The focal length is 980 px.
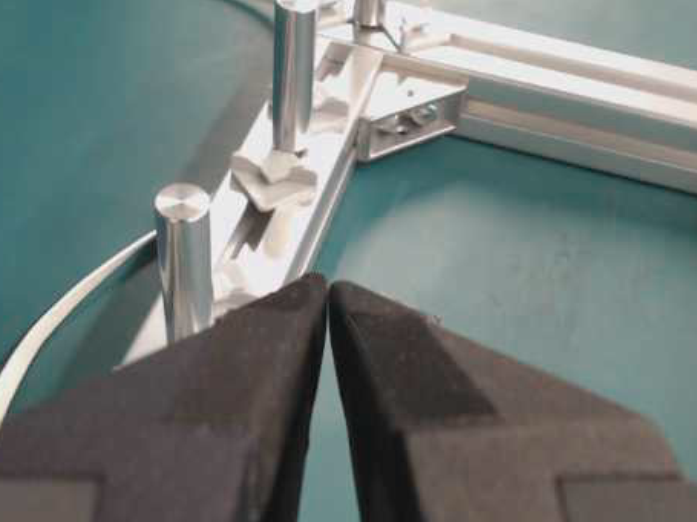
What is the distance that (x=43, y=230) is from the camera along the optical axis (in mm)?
308

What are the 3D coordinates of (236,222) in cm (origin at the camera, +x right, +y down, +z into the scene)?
(-3.2, -1.1, 27.5)

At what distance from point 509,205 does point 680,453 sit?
102 millimetres

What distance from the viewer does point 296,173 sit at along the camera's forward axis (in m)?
0.283

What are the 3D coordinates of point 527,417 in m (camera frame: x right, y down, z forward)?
(0.018, 0.015, 0.097)

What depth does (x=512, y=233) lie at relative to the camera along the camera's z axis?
32.5cm

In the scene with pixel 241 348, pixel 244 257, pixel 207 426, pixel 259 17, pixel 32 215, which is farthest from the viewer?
pixel 259 17

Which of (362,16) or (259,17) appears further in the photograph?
(259,17)

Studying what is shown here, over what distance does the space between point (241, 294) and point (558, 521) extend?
0.174 meters

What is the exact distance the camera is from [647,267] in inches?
12.58

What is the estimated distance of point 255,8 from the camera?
0.401 metres

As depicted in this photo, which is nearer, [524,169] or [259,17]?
[524,169]

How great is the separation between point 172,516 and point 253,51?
1.024 feet

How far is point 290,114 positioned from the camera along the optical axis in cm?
28.3

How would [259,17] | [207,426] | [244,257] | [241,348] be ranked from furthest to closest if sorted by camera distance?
[259,17]
[244,257]
[241,348]
[207,426]

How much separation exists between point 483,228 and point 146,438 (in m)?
0.242

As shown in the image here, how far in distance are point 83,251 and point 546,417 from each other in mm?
231

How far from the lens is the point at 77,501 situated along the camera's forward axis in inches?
3.49

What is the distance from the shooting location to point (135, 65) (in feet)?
1.213

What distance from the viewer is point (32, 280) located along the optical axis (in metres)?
0.293

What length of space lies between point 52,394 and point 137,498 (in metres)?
0.190

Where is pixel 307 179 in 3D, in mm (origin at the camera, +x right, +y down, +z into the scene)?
(-12, -24, 283)

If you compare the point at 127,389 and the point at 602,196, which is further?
the point at 602,196
